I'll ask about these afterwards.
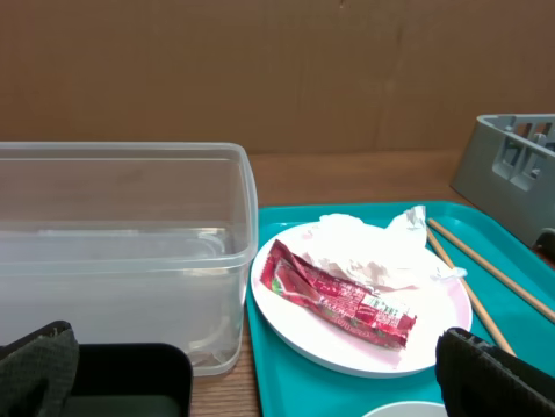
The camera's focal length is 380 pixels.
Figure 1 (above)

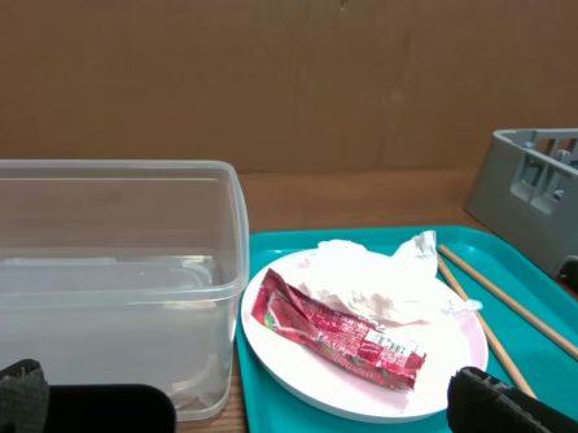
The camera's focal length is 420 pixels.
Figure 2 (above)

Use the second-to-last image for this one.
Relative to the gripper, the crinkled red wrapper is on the right.
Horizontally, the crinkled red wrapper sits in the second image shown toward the right.
